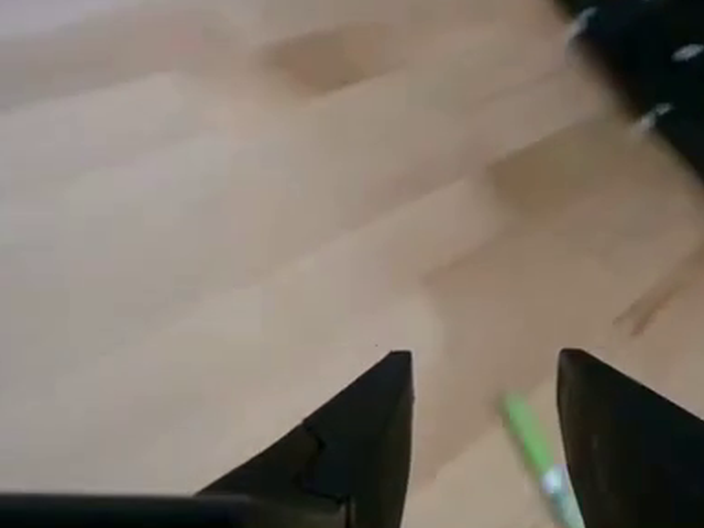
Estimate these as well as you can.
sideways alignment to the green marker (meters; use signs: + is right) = +0.054
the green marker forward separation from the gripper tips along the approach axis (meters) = 0.201
